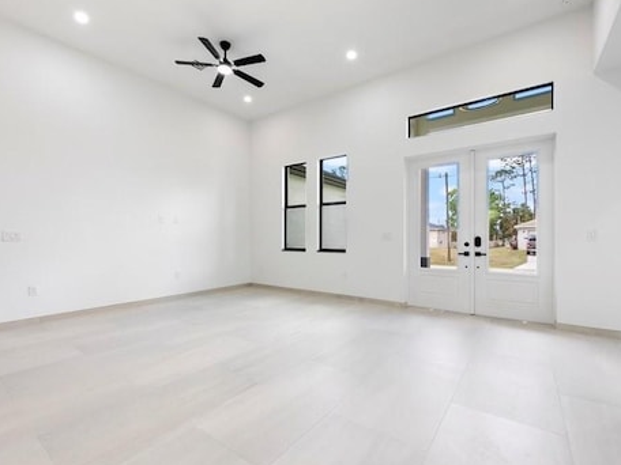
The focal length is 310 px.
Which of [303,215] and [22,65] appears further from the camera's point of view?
[303,215]

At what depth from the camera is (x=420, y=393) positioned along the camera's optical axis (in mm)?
2316

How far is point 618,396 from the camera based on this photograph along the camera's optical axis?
7.63ft

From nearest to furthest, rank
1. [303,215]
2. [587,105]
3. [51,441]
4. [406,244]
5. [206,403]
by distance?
[51,441]
[206,403]
[587,105]
[406,244]
[303,215]

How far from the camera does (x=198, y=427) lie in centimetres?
184

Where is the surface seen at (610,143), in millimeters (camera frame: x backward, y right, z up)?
(-3690, 3434, 1016)

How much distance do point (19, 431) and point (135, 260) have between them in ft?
12.1

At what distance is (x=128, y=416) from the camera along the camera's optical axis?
194 cm

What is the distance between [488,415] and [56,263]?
17.5ft

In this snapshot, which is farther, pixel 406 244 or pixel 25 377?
pixel 406 244

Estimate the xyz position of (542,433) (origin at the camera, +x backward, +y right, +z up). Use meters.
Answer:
(-1.87, 1.39, -1.20)

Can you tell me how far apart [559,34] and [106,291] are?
720 cm

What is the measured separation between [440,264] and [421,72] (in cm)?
306

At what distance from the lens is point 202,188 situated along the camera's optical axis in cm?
628

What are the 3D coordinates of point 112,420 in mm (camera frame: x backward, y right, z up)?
(-1892, -1256, -1195)

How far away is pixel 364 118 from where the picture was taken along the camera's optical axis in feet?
18.5

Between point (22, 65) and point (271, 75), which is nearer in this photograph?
point (22, 65)

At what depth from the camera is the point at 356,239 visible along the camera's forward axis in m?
5.66

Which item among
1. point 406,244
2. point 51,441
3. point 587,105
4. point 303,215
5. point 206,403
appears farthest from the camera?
point 303,215

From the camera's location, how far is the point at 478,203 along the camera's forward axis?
470cm

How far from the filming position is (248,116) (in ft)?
23.2

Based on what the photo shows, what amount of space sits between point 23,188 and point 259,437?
4537mm

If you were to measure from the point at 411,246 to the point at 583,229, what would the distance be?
2.13m
